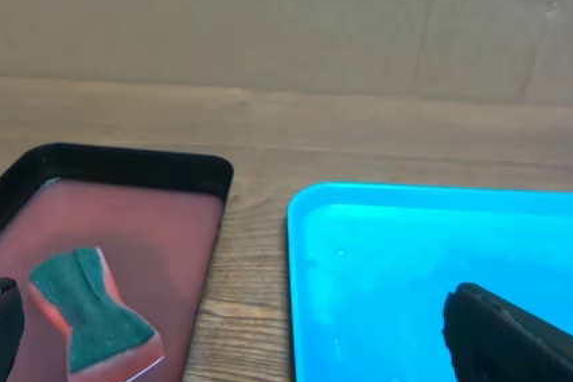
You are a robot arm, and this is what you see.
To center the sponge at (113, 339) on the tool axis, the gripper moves 66 mm left and 126 mm down.
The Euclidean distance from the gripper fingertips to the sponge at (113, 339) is 171 mm.
